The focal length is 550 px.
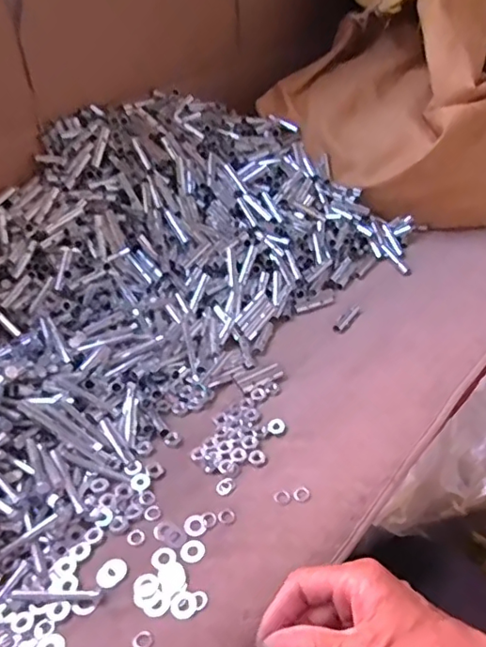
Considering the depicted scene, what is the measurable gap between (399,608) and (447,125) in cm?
51.5

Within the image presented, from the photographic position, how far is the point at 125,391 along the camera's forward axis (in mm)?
476

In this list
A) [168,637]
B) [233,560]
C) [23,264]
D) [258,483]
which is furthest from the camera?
[23,264]

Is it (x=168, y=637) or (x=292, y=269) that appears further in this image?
(x=292, y=269)

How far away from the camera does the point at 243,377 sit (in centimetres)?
50.0

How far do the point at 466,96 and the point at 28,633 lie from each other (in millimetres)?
639

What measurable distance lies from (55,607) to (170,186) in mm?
438

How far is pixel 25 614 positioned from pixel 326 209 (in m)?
0.50

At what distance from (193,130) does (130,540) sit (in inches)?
18.28

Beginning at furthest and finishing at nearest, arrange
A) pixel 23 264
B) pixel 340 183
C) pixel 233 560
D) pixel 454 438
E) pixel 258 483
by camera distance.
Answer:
pixel 340 183
pixel 23 264
pixel 454 438
pixel 258 483
pixel 233 560

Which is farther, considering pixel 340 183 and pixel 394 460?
pixel 340 183

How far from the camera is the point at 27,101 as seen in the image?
601 mm

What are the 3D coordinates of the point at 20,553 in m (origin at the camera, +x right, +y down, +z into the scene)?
(-0.155, 0.161, 0.376)

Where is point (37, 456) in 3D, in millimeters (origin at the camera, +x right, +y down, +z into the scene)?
(-155, 102, 416)

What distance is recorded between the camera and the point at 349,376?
49.0 cm

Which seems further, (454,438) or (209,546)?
(454,438)

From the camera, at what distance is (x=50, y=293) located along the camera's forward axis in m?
0.56

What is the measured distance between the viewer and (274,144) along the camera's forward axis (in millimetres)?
664

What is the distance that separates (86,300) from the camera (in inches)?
21.76

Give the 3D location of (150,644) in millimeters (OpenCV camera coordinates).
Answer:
(-58, 202, 328)

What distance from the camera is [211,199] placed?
2.055 ft

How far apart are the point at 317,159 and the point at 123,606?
20.87 inches

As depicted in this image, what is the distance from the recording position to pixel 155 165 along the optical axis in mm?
628
